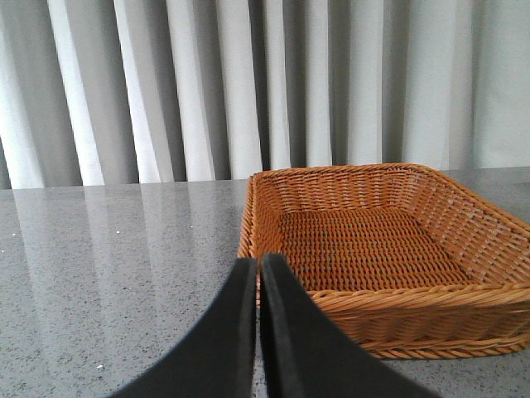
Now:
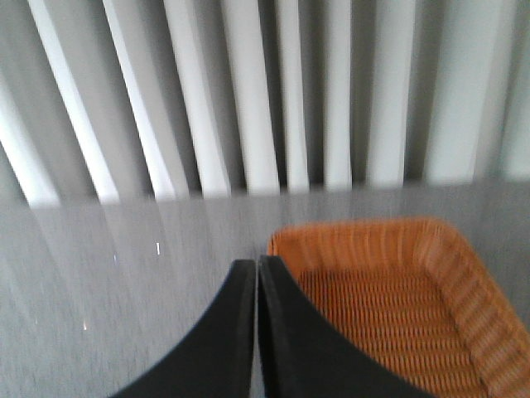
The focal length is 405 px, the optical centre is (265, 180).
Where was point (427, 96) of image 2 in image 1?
[400, 84]
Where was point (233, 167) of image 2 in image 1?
[219, 153]
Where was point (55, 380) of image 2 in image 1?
[12, 282]
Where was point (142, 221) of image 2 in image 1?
[124, 193]
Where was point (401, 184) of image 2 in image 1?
hidden
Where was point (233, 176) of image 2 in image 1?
[218, 162]
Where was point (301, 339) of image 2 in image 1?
on the gripper
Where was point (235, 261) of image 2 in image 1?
on the gripper
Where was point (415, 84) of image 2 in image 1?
[388, 71]
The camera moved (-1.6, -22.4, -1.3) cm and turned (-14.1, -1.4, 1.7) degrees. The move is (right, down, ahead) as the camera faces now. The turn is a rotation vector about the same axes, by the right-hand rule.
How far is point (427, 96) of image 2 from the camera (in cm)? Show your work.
In image 1: (400, 84)
Lens distortion: small
Without the rotation = (400, 84) rotated by (14.1, 1.4, -1.7) degrees = (420, -36)
Parallax in y = -36 - 96 = -132 px
Pixels from centre = -36 - 180 = -216 px
Depth = (focal length * move down - pixels from centre * move ahead) / parallax = (405 * (-22.4) - (-216) * (-1.3)) / (-132) = (-9072 - 280.8) / (-132) = -9352.8 / (-132) = 70.9 cm
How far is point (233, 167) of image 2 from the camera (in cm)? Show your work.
In image 1: (219, 153)
Lens distortion: small
Without the rotation = (219, 153) rotated by (14.1, 1.4, -1.7) degrees = (225, 51)
Parallax in y = 51 - 167 = -116 px
Pixels from centre = 51 - 180 = -129 px
Depth = (focal length * move down - pixels from centre * move ahead) / parallax = (405 * (-22.4) - (-129) * (-1.3)) / (-116) = (-9072 - 167.7) / (-116) = -9239.7 / (-116) = 79.7 cm
